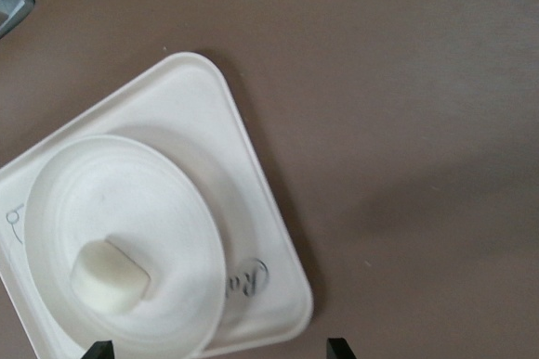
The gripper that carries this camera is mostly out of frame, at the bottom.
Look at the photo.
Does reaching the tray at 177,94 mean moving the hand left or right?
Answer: Left
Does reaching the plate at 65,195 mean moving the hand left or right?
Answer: Left
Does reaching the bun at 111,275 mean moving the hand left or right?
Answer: Left
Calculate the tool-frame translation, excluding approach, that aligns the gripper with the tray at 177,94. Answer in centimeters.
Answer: Left 3.8 centimeters; up 13.7 centimeters
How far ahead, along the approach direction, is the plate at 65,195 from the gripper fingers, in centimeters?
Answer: ~17.3 centimeters
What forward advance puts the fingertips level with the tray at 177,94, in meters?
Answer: ~0.120 meters
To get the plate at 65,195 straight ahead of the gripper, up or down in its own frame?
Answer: Up
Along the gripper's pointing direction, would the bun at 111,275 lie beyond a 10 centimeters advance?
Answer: Yep
